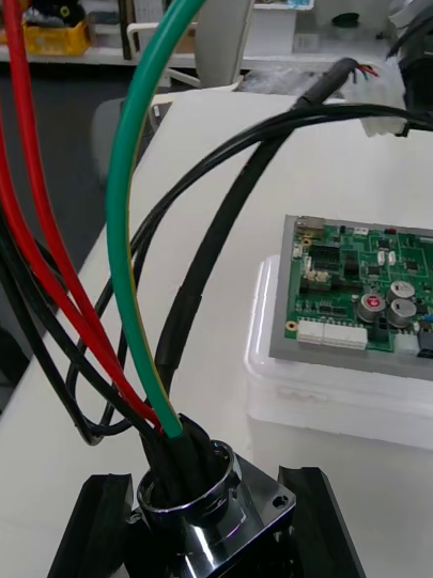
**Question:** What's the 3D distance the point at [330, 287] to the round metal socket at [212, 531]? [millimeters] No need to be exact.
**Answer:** Roughly 292 mm in a straight line.

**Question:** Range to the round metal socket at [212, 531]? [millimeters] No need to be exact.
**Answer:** It's 85 mm away.

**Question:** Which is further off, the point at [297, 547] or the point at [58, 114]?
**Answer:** The point at [58, 114].

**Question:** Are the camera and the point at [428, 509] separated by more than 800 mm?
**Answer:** no

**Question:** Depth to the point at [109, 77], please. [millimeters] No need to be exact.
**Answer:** I'd estimate 2832 mm.

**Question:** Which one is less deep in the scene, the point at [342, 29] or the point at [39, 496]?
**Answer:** It's the point at [39, 496].

